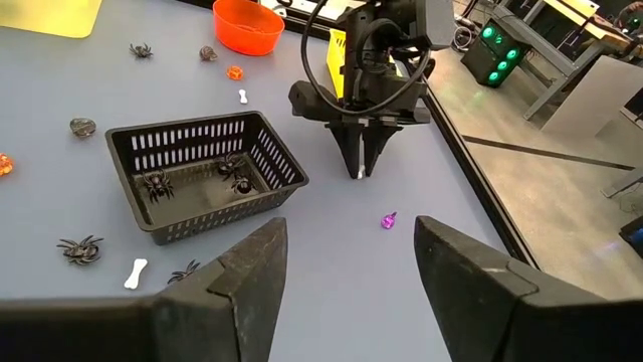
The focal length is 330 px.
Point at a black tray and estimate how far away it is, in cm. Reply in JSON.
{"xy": [272, 151], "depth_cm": 35.7}
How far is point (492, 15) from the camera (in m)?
3.33
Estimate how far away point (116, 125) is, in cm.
35.8
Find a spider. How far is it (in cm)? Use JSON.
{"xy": [79, 246], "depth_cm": 26.2}
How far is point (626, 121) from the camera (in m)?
3.95
